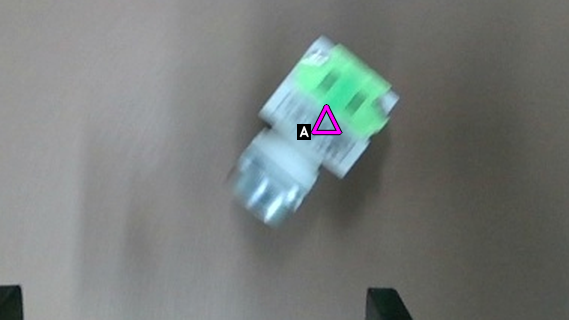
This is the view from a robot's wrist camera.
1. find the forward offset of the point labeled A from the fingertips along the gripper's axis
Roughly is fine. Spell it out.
forty-one millimetres
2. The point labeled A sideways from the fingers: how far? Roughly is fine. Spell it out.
right: forty-two millimetres
